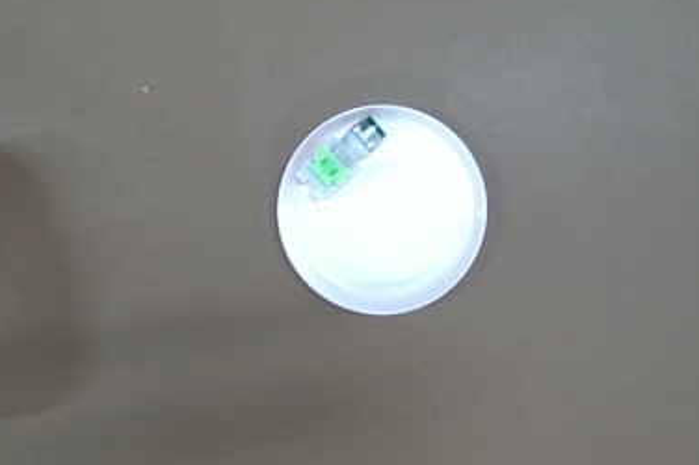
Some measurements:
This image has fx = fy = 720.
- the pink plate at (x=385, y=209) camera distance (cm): 65.3
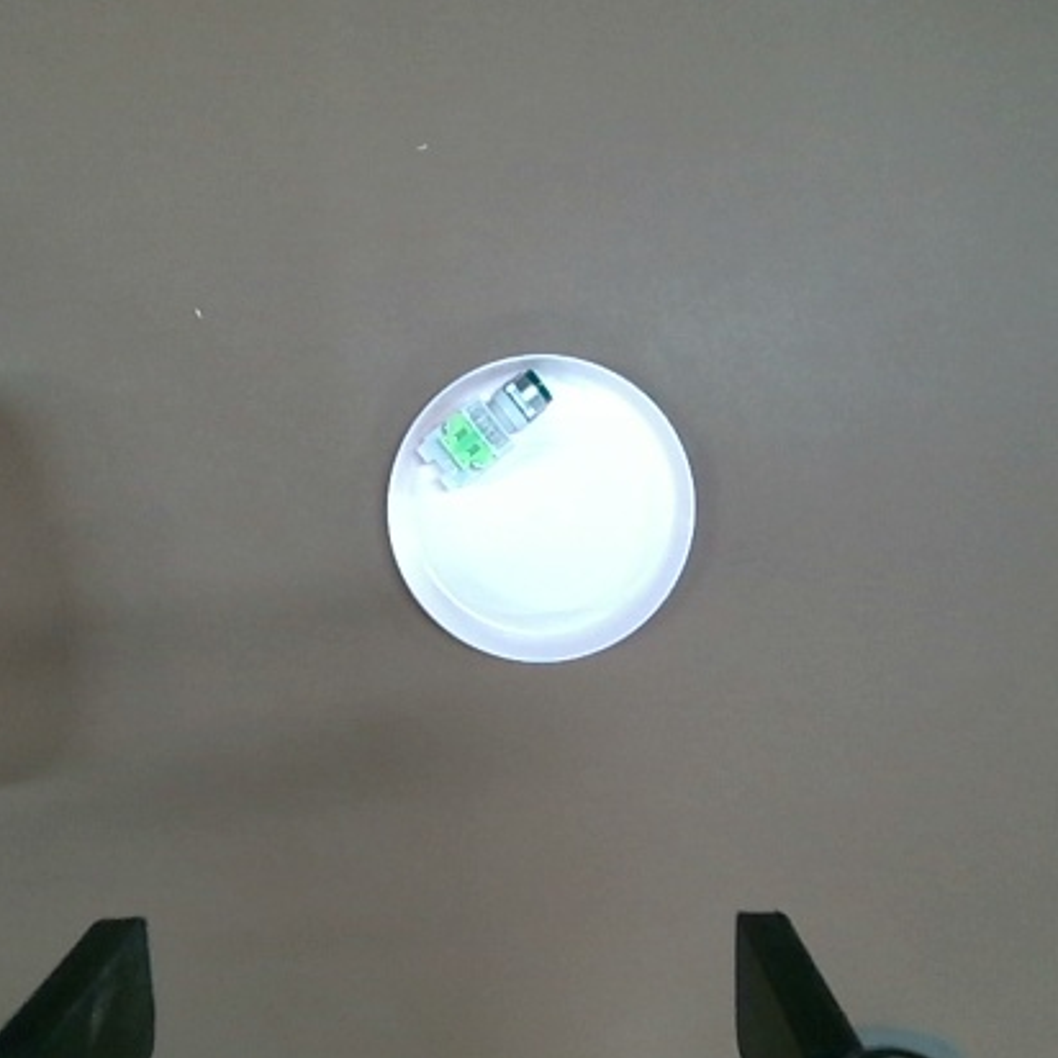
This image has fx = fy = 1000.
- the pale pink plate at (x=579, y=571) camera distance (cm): 61.6
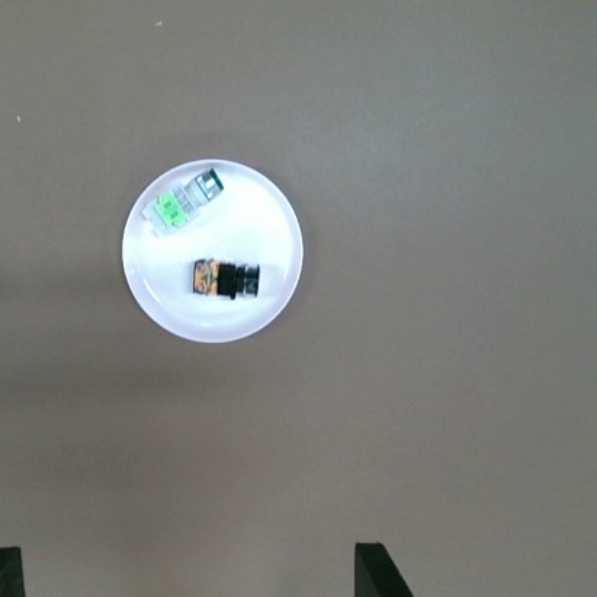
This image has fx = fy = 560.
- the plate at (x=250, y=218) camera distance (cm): 58.0
